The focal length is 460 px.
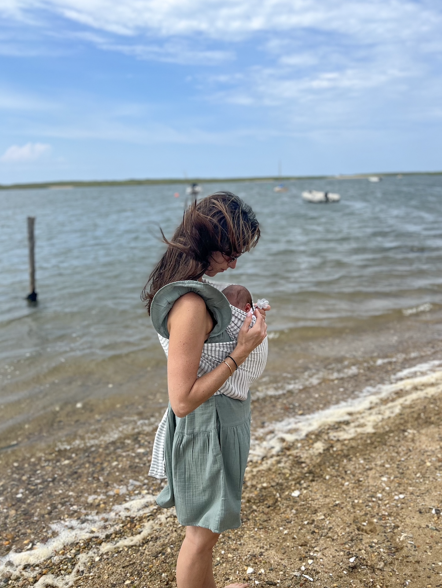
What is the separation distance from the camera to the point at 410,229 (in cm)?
2784

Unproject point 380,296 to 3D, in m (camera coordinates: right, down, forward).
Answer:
(4.14, 0.07, 12.02)

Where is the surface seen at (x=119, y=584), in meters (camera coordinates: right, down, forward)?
(-0.66, 1.91, 3.06)

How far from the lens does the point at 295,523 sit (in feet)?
11.6

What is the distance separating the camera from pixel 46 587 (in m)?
3.15

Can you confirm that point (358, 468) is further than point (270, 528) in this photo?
Yes

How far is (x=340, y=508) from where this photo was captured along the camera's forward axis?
3.65 meters

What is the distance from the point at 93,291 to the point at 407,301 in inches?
347

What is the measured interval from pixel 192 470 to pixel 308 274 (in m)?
13.6

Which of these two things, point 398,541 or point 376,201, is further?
point 376,201

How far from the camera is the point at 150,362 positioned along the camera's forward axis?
7.97m

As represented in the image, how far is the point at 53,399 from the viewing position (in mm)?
6724

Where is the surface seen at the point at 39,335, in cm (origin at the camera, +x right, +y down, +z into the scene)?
(-389, 89, 996)

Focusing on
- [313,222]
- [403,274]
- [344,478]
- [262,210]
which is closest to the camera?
[344,478]

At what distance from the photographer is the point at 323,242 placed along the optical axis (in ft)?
78.1

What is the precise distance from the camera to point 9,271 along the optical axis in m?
17.6

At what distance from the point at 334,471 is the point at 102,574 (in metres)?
2.14

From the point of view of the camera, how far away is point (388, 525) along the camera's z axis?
337 centimetres

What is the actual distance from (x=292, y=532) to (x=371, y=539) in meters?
0.56

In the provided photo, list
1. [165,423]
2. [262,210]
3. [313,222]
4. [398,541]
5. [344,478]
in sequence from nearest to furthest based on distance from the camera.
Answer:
1. [165,423]
2. [398,541]
3. [344,478]
4. [313,222]
5. [262,210]

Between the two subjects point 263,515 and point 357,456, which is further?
point 357,456

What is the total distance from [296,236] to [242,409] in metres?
25.4

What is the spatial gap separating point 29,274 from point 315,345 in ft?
33.2
